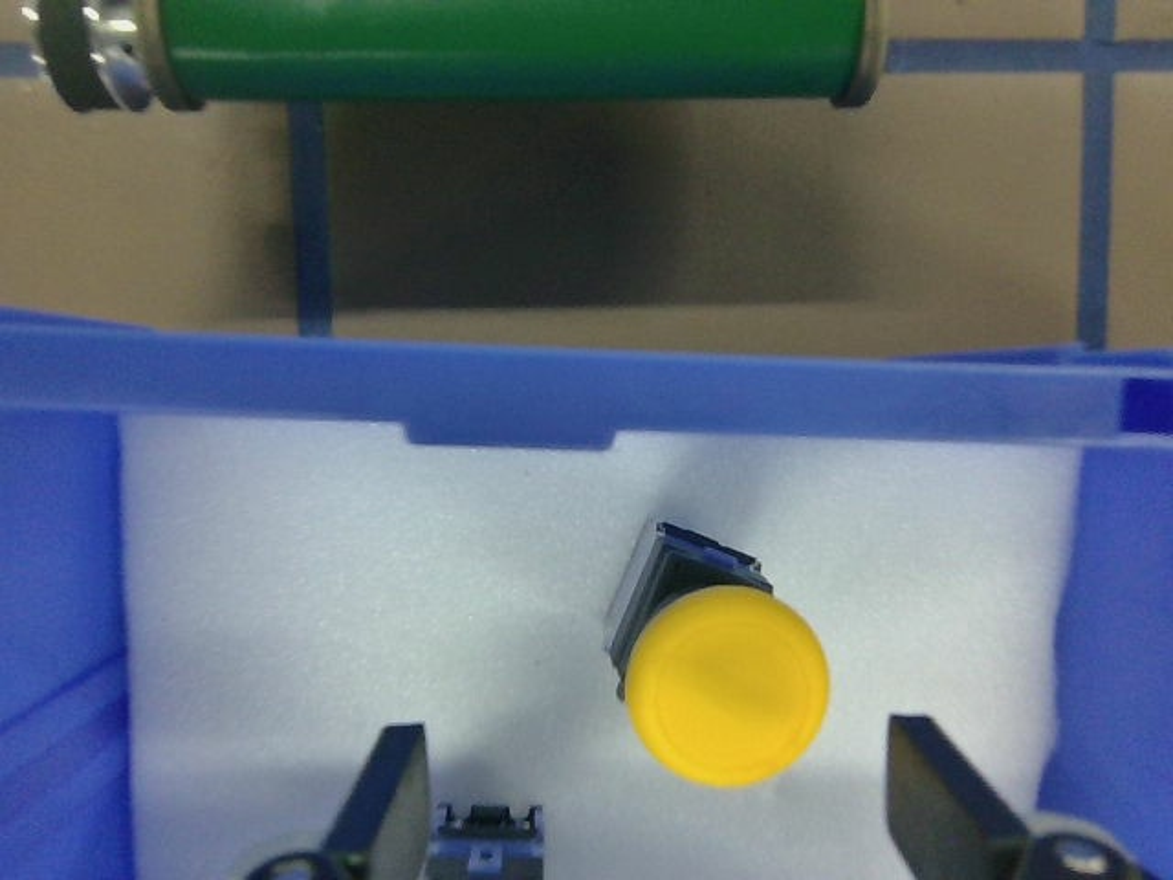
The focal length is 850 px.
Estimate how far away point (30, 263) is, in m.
0.248
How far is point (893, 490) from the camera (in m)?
0.236
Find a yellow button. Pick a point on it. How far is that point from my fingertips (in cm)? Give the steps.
Where the fingertips would meet: pixel (654, 752), depth ~ 16.0 cm
Yellow button: pixel (726, 695), depth ~ 16.0 cm
Forward = object depth - fingertip depth = 16.0 - 16.0 = 0.0 cm
Right of the fingertips ~ 1.4 cm
Down from the fingertips ~ -1.0 cm
Straight-line distance = sqrt(forward**2 + right**2 + down**2) = sqrt(0.0**2 + 1.4**2 + (-1.0)**2) = 1.7 cm
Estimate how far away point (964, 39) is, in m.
0.255
